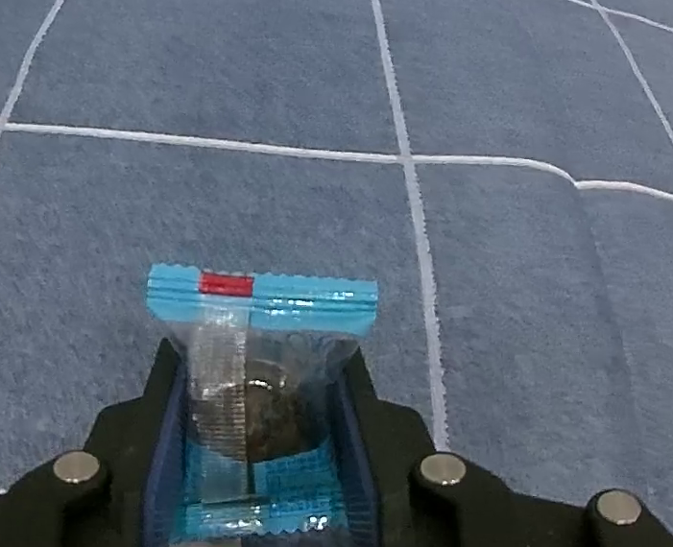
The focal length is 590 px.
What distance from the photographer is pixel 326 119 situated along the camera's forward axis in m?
0.18

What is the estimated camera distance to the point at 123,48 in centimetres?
18.3

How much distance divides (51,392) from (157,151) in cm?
7.6

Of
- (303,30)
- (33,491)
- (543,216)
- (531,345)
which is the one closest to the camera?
(33,491)

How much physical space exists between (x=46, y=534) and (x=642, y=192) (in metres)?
0.20

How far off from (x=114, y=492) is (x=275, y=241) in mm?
88

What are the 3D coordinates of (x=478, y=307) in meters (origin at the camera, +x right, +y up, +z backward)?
(0.037, -0.009, -0.152)

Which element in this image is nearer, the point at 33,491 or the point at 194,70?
the point at 33,491

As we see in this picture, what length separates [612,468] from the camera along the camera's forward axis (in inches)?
5.25

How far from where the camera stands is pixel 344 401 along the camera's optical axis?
3.91 inches

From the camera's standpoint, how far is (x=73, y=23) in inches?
7.33

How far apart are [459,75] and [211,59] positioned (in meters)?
0.09

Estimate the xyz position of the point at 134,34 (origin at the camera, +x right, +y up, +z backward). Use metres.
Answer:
(-0.070, 0.084, -0.188)

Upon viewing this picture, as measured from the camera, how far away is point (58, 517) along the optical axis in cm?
6.6

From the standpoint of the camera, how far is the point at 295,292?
111 mm

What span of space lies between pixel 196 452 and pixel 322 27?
6.38 inches

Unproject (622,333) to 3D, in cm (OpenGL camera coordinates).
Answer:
(8.3, -1.9, -15.6)

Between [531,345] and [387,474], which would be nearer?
[387,474]

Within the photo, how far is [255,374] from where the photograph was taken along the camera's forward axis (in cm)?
10.6

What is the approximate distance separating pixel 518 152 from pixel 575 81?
0.06 metres

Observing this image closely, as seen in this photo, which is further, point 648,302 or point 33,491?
point 648,302

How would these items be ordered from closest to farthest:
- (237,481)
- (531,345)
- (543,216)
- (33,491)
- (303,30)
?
(33,491)
(237,481)
(531,345)
(543,216)
(303,30)

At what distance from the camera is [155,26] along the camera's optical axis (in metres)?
0.19
